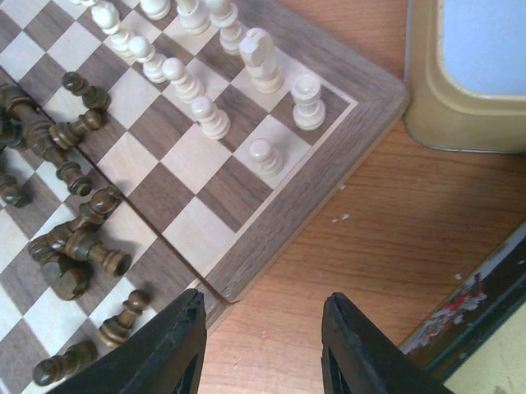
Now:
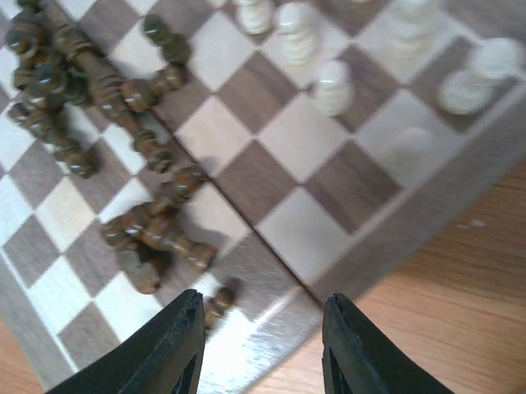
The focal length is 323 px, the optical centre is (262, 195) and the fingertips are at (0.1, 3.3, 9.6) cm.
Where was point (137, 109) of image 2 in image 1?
[63, 146]
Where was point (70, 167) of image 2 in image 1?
[5, 199]
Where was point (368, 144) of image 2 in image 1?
[245, 158]
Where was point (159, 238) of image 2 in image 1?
[77, 248]
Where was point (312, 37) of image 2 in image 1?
[197, 82]
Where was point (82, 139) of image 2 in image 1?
[18, 176]
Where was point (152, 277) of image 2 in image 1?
[72, 284]
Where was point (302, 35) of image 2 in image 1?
[183, 80]
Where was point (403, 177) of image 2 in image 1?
[271, 181]
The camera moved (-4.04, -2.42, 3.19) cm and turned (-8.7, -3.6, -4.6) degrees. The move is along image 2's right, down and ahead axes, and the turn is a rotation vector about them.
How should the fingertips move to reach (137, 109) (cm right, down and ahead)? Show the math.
Match in image 1: (63, 146)
Lens distortion: small
Without the rotation = (63, 146) rotated by (8.7, 3.6, 4.6) degrees = (90, 82)
Disparity in x = 90 - 137 = -47 px
Pixels from centre = 90 - 262 = -172 px
Depth = (focal length * move right - pixels from centre * move ahead) / disparity = (323 * (-4.04) - (-172) * 3.19) / (-47) = (-1304.92 - (-548.68)) / (-47) = -756.24 / (-47) = 16.1 cm
Right of the camera = (x - centre x) * depth / focal length = (137 - 262) * 16.1 / 323 = -6.2 cm
Down from the camera = (y - centre y) * depth / focal length = (109 - 195) * 16.1 / 323 = -4.3 cm
From the fingertips = (right, down, depth) - fingertips = (-6.2, -4.3, 16.1) - (0.1, 3.3, 9.6) = (-6.3, -7.6, 6.5) cm
Between the fingers? no
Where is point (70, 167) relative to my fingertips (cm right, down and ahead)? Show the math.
Match in image 1: (5, 199)
Lens distortion: small
Without the rotation = (5, 199) rotated by (8.7, 3.6, 4.6) degrees = (36, 131)
Disparity in y = 131 - 167 = -36 px
Pixels from centre = 131 - 195 = -64 px
Depth = (focal length * move down - pixels from centre * move ahead) / disparity = (323 * (-2.42) - (-64) * 3.19) / (-36) = (-781.66 - (-204.16)) / (-36) = -577.5 / (-36) = 16.0 cm
Right of the camera = (x - centre x) * depth / focal length = (70 - 262) * 16.0 / 323 = -9.5 cm
Down from the camera = (y - centre y) * depth / focal length = (167 - 195) * 16.0 / 323 = -1.4 cm
From the fingertips = (right, down, depth) - fingertips = (-9.5, -1.4, 16.0) - (0.1, 3.3, 9.6) = (-9.6, -4.7, 6.4) cm
Between the fingers? no
